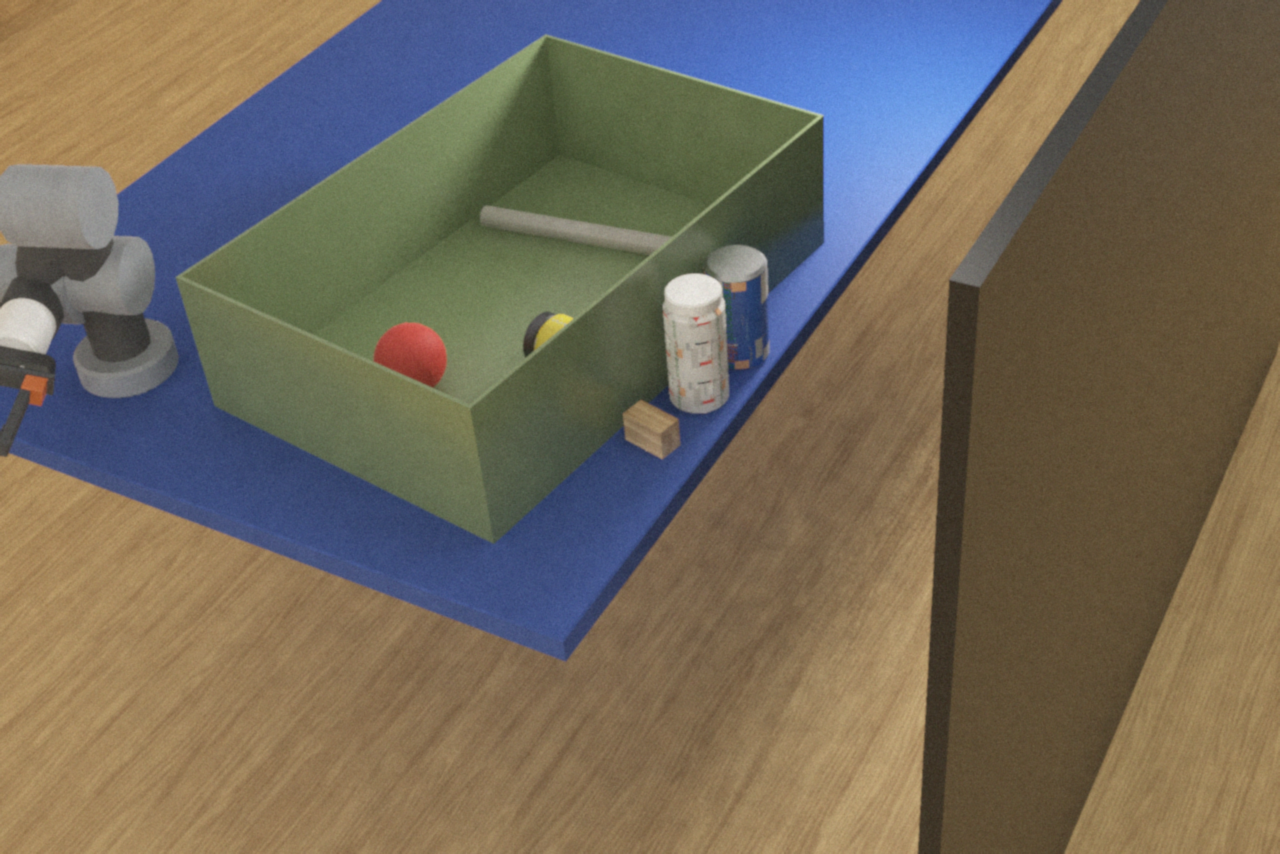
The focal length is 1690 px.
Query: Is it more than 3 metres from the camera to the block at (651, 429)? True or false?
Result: false
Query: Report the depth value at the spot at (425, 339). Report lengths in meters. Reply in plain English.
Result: From where the picture was taken, the spot at (425, 339) is about 1.77 metres away.
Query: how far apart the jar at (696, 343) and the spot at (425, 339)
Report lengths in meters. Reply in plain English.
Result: Going straight from the jar at (696, 343) to the spot at (425, 339) covers 0.29 metres.
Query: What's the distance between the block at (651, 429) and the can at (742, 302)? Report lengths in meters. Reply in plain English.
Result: The can at (742, 302) lies at a distance from the block at (651, 429) of about 0.17 metres.
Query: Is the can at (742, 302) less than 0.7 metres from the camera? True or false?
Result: false
